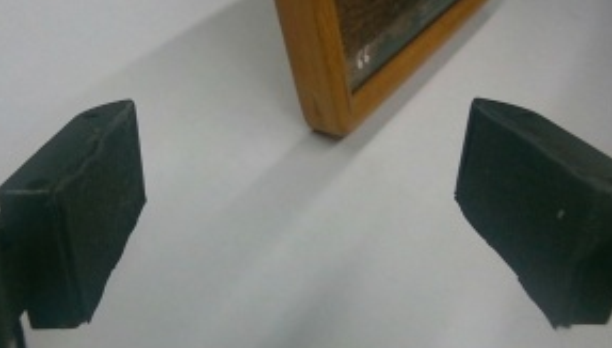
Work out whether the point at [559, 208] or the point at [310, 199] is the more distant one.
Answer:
point at [310, 199]
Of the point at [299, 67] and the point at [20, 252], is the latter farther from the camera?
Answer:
no
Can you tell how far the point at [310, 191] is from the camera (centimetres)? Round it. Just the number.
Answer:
19
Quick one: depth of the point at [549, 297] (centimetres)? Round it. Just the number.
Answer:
9
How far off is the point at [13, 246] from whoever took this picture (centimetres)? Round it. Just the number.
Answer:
7
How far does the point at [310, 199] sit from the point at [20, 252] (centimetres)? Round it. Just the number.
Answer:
13
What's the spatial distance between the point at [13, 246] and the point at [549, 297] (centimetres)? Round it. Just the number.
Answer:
9
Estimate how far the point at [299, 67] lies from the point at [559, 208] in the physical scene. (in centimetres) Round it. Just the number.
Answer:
13
